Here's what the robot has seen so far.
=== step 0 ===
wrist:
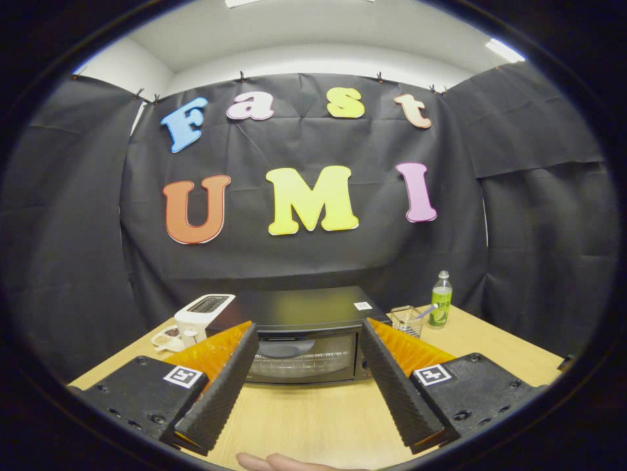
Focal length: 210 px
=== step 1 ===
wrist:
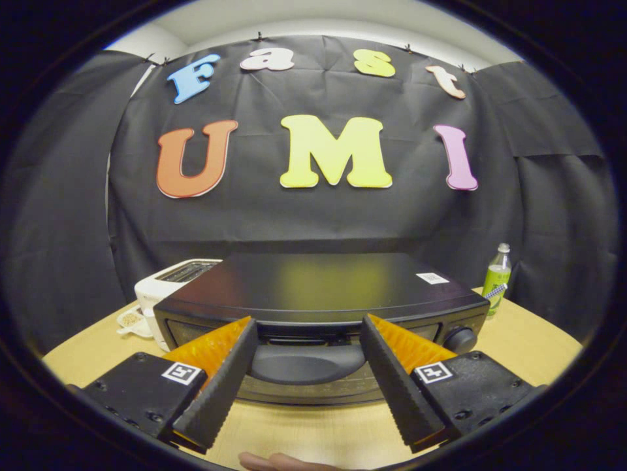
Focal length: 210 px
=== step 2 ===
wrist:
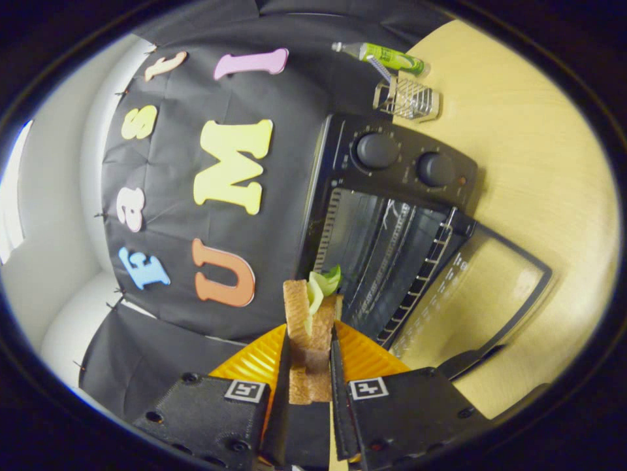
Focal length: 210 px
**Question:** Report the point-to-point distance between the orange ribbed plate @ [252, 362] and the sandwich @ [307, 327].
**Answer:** About 4.4 cm

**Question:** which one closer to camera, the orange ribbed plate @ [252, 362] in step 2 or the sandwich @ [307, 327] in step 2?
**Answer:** The orange ribbed plate

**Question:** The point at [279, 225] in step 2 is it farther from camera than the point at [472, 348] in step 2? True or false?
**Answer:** True

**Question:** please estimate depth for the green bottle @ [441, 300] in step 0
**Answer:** About 46.5 cm

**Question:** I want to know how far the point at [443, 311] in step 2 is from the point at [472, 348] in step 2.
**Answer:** About 7.9 cm

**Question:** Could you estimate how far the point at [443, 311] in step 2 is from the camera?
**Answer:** About 21.7 cm

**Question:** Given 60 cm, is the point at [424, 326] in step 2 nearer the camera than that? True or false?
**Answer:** True

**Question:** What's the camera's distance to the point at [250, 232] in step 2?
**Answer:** About 70.8 cm

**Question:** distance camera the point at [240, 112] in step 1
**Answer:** About 58.9 cm

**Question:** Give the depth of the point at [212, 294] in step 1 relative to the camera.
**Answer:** About 17.0 cm

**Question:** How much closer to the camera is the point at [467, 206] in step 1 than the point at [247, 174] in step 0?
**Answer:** 18.3 cm

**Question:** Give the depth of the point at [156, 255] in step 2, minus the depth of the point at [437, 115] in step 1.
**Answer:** 19.3 cm

